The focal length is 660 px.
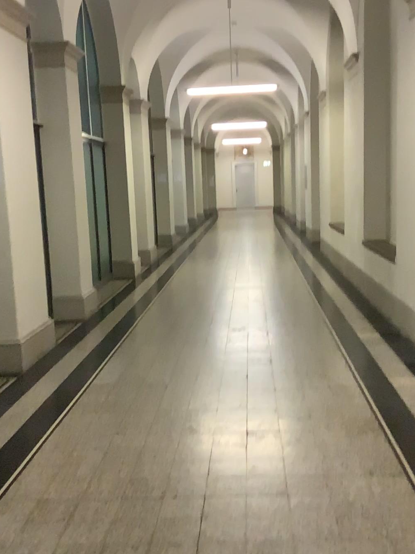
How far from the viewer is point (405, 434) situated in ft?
12.5

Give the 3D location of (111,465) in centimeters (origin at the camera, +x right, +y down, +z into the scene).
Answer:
(-52, 102, 357)

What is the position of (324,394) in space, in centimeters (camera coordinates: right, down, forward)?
(81, 81, 454)

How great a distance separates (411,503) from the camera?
3.03m

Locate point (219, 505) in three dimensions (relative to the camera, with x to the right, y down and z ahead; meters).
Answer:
(0.06, 1.07, 3.07)

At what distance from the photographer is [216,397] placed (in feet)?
14.9

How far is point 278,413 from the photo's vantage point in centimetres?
424

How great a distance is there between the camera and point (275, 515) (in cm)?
296

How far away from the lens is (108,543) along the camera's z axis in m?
2.80

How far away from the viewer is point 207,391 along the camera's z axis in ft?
15.4

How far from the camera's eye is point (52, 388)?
4.91 metres

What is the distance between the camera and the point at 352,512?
2.96 m
